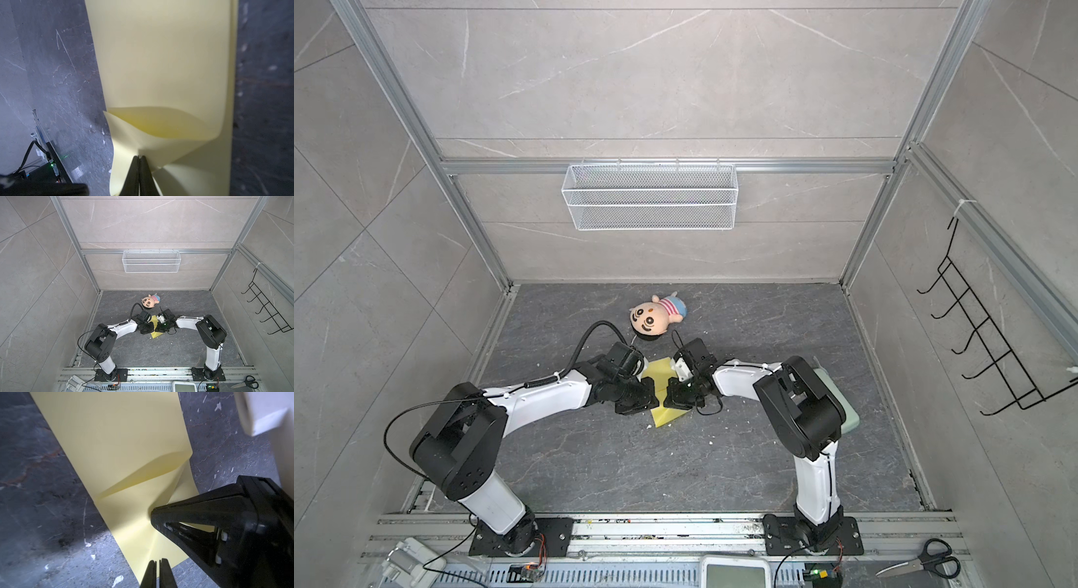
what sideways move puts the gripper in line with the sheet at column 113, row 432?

left: 31 mm

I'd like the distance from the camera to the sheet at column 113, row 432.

95 mm

